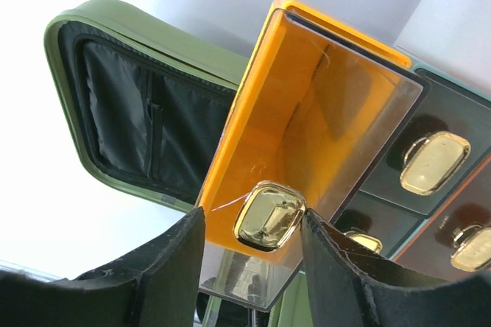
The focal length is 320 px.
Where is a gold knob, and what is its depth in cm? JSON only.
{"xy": [270, 215], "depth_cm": 14.3}
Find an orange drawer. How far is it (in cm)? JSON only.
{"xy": [299, 125], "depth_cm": 32.8}
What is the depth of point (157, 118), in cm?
52.5
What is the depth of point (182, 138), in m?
0.559
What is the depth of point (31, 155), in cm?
77.0
